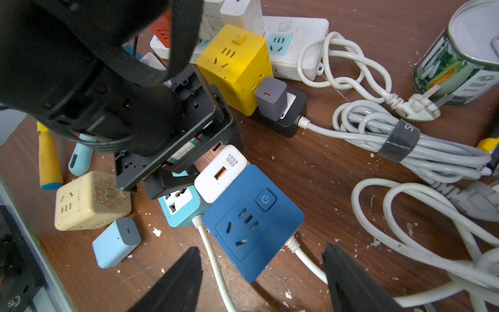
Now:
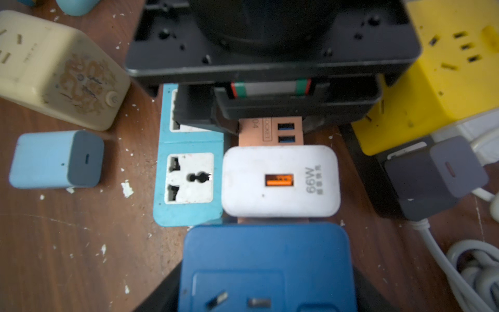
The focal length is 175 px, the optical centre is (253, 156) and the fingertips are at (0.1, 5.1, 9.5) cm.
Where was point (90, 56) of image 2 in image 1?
[102, 179]
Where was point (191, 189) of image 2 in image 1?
[180, 199]
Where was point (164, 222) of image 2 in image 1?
[176, 224]
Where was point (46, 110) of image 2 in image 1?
[97, 216]
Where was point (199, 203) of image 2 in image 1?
[187, 202]
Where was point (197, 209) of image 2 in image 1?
[188, 205]
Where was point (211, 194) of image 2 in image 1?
[190, 193]
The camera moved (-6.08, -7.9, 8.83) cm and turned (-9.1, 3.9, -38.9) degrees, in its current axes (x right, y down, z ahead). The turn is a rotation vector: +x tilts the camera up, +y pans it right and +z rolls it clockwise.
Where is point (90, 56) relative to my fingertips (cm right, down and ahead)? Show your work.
In image 1: (102, 179)
Lens distortion: small, but non-square pixels can throw off triangulation
Depth by eye ≈ 13.3 cm
Right of the camera ≈ -12.5 cm
Down from the camera ≈ -7.2 cm
Offset = (right, down, depth) − fingertips = (-12.5, -7.2, 13.3) − (0.1, 5.1, 9.5) = (-12.6, -12.3, 3.8) cm
Would the fingertips close on that exact spot? no
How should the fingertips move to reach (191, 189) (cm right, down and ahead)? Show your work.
In image 1: (180, 199)
Lens distortion: small
Without the rotation = (180, 199) rotated by (9.1, -3.9, 38.9) degrees = (165, 113)
Disparity in y = 113 − 189 = -76 px
Pixels from centre = 113 − 156 = -43 px
Depth = (focal length × move down − pixels from centre × move ahead) ÷ disparity = (175 × (-7.9) − (-43) × 8.83) ÷ (-76) = (-1382.5 − (-379.69)) ÷ (-76) = -1002.81 ÷ (-76) = 13.2 cm
Right of the camera ≈ -4.6 cm
Down from the camera ≈ 2.3 cm
Offset = (right, down, depth) − fingertips = (-4.6, 2.3, 13.2) − (0.1, 5.1, 9.5) = (-4.7, -2.8, 3.7) cm
Would the fingertips close on that exact spot? no
